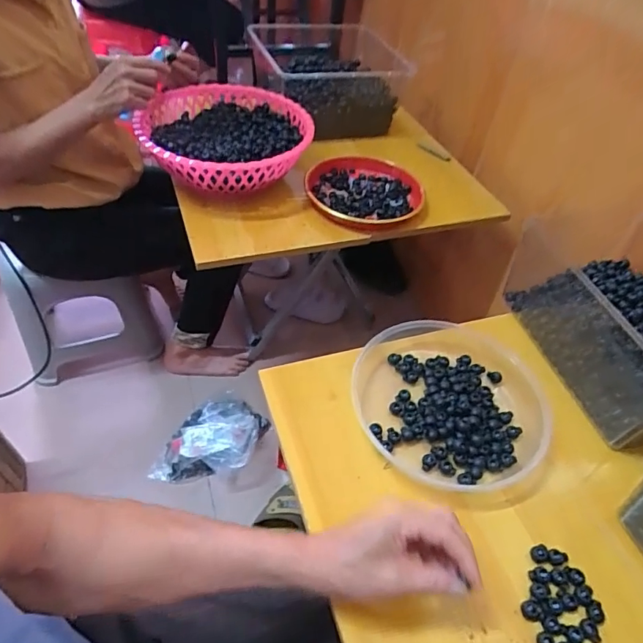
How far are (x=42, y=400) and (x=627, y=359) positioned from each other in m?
1.275

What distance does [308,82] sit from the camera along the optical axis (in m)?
0.974

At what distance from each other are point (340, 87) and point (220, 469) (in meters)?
0.833

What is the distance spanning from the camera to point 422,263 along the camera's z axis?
4.670 ft

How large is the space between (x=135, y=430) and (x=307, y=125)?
92.6 centimetres

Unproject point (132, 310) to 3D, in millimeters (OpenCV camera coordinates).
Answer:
(-429, -24, 1077)

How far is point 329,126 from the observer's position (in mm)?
1065

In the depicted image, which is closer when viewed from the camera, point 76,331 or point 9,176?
point 9,176

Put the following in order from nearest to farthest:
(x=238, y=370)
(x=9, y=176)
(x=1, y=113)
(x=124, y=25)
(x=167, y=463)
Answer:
(x=1, y=113)
(x=9, y=176)
(x=167, y=463)
(x=238, y=370)
(x=124, y=25)

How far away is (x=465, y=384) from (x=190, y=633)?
0.413 m

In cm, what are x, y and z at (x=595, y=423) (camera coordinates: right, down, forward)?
(34.6, 12.9, 59.7)

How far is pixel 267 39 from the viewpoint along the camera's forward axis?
147.9 cm

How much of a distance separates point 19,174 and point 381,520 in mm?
785

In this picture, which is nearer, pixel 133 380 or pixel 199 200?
pixel 199 200

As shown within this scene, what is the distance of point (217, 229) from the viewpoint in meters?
0.797

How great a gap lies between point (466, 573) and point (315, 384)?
279 mm

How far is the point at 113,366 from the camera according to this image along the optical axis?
48.61 inches

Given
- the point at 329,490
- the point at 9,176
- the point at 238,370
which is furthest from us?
the point at 238,370

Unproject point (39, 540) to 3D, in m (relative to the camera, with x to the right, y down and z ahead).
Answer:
(-0.207, 0.160, 0.347)

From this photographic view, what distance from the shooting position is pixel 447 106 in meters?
1.102

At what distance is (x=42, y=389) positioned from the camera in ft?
3.966

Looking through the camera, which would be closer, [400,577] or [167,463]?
[400,577]

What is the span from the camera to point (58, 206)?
2.754 ft
